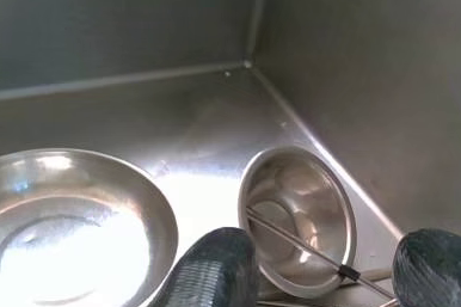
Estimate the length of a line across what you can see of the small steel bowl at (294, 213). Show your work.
True span ≈ 12.8 cm
Endpoints: (266, 150), (330, 291)
Span in the image = √((330 - 266)² + (291 - 150)²) = 155 px
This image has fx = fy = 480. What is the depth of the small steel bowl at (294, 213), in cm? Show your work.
Depth = focal length × true span / span in the image = 480 × 12.8 / 155 = 39.6 cm
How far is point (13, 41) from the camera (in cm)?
42.3
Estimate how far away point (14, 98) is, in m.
0.46
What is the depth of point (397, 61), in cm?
41.2
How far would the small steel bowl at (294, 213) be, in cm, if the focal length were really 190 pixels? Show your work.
Depth = focal length × true span / span in the image = 190 × 12.8 / 155 = 15.7 cm
